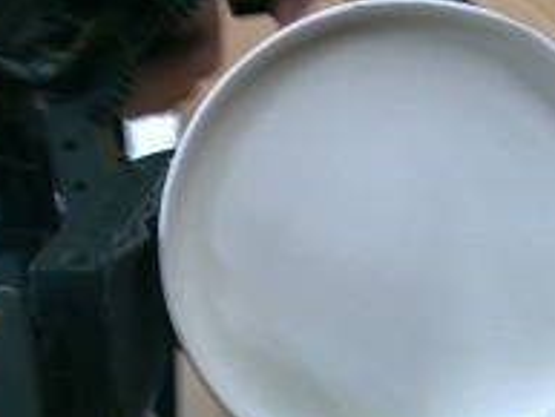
The z-distance from the camera to pixel 386,168 is 8 cm.
The camera's distance to pixel 130,1 is greater than its distance to pixel 70,306 by 8 cm.
The segment joining pixel 458,323 and pixel 386,168 has a length of 2 cm.
In camera coordinates, pixel 309,243 has a depth of 8 cm.
Between pixel 277,168 and pixel 53,185, the greater distance from the camera belongs to pixel 53,185.
Pixel 458,323 lies at roughly 7 cm from the camera.
The Euclidean distance from pixel 277,168 to pixel 53,185 measures 10 cm.
Straight-line distance, pixel 70,306 to pixel 130,1: 10 cm.
